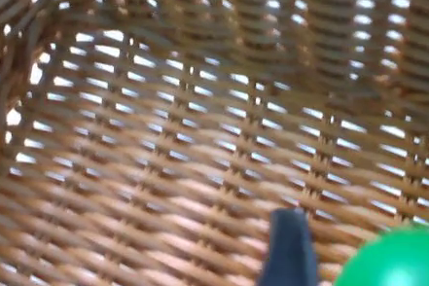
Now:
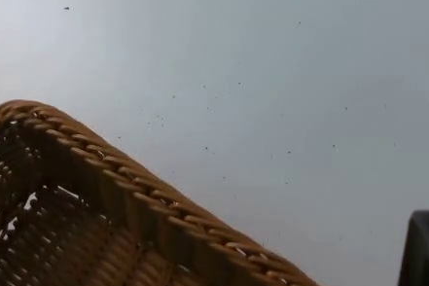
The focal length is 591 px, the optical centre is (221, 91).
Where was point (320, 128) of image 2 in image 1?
out of view
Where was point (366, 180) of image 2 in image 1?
out of view
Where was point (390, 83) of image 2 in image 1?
out of view
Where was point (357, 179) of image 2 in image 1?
out of view
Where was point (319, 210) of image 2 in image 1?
out of view
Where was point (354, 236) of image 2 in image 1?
out of view
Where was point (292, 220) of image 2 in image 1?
out of view
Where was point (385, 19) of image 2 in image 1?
out of view
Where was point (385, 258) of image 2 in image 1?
out of view
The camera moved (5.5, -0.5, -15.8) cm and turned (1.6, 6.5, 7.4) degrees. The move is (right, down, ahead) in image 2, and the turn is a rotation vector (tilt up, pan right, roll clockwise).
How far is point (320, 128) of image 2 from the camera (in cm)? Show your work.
Same point in image 1: out of view, so can't triangulate
Depth by eye ≈ 41.9 cm
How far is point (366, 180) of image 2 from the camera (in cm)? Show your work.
Same point in image 1: out of view, so can't triangulate
Depth by eye ≈ 39.9 cm
